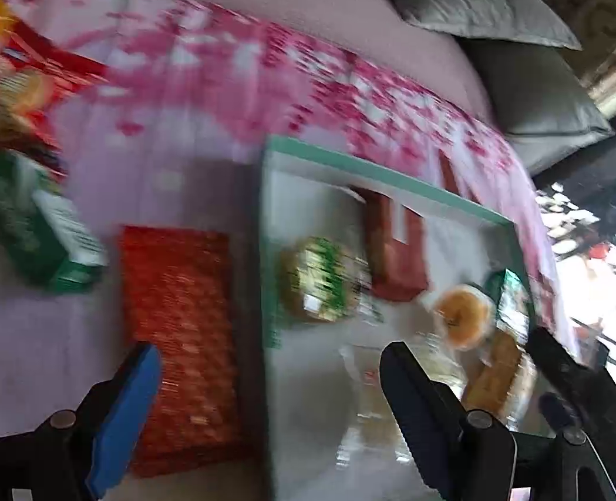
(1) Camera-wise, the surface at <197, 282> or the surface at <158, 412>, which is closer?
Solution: The surface at <158, 412>.
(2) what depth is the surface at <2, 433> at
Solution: 9.9 centimeters.
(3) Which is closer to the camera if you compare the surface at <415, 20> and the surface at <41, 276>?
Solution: The surface at <41, 276>.
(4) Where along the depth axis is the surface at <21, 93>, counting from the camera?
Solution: 11.4 centimeters.
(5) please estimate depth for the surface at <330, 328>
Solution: 20.5 centimeters.
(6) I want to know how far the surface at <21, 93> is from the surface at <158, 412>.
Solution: 15.9 centimeters.
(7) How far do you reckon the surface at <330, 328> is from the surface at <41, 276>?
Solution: 15.3 centimeters.
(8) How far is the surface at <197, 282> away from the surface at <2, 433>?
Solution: 12.2 centimeters.
